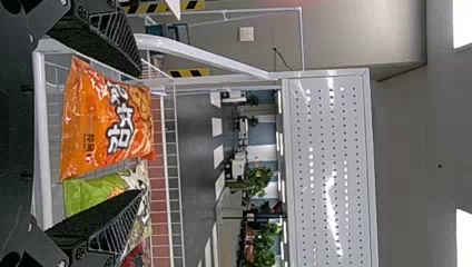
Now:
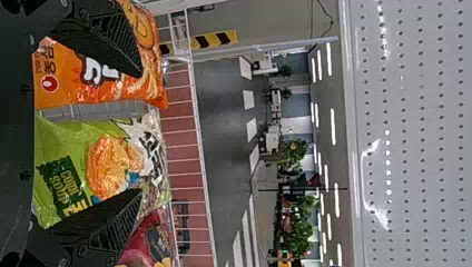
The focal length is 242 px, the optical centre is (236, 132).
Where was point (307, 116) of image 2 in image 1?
[273, 144]
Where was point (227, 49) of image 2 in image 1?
[199, 82]
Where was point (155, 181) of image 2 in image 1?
[144, 219]
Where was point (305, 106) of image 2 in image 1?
[271, 134]
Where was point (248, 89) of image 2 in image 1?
[217, 117]
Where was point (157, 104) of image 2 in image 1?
[148, 157]
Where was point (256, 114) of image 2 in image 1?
[224, 140]
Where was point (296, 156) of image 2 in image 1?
[261, 183]
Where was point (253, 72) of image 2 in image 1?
[222, 100]
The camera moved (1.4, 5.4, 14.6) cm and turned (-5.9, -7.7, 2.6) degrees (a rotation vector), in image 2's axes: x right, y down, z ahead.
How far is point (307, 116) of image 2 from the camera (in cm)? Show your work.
Match in image 1: (273, 144)
Lens distortion: small
Without the rotation = (273, 144) rotated by (5.9, 7.7, -2.6) degrees = (307, 117)
Parallax in y = 117 − 116 = 1 px, too small to triangulate
Depth ≈ 1127.3 cm
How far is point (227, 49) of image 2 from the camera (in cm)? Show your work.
Match in image 1: (199, 82)
Lens distortion: small
Without the rotation = (199, 82) rotated by (5.9, 7.7, -2.6) degrees = (228, 57)
Parallax in y = 57 − 49 = 8 px, too small to triangulate
Depth ≈ 209.6 cm
